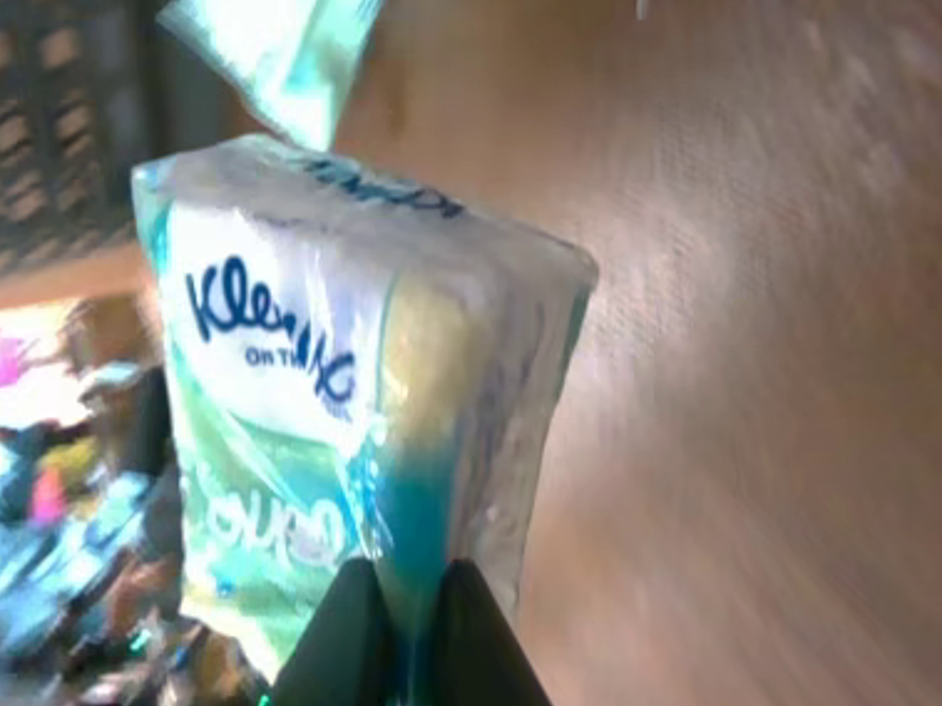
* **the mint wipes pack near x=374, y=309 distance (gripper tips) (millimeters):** 37
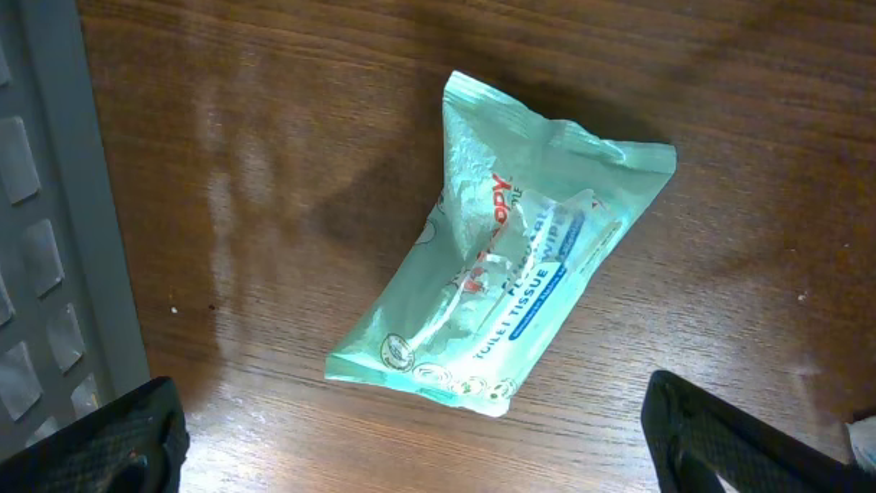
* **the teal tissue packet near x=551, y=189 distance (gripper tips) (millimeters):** 81
